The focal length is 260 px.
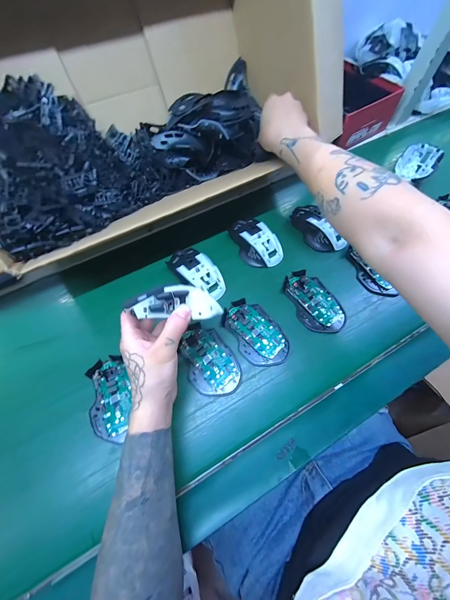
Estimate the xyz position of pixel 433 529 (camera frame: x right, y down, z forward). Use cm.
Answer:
(16.8, 18.4, 20.5)

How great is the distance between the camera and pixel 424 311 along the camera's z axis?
0.245m

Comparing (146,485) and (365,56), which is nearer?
(146,485)

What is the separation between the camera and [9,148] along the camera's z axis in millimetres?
352

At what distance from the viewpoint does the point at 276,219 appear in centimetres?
53.0

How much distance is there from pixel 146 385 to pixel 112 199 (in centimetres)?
31.9

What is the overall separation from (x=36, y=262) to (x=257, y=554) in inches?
20.82

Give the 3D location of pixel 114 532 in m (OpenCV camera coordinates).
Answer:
(-0.103, 0.218, 0.240)

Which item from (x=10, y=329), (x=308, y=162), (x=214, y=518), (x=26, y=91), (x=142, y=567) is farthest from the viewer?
(x=10, y=329)

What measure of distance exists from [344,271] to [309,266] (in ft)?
0.204

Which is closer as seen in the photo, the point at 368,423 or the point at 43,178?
the point at 43,178

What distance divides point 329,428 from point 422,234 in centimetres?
26.3

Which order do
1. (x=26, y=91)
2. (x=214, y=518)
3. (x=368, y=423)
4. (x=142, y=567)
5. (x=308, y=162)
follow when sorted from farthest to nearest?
(x=368, y=423)
(x=26, y=91)
(x=308, y=162)
(x=214, y=518)
(x=142, y=567)

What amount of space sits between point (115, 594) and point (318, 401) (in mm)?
289

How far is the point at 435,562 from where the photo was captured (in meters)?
0.196

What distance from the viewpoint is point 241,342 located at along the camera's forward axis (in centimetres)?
39.9

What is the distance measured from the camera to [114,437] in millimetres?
339

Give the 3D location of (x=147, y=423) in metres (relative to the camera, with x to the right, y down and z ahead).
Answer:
(-0.081, 0.130, 0.268)

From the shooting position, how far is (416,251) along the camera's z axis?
251mm

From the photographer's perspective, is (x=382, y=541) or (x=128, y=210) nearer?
(x=382, y=541)

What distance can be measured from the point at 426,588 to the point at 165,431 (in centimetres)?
24.4

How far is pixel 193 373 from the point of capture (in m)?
0.380

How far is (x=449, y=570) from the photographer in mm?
184
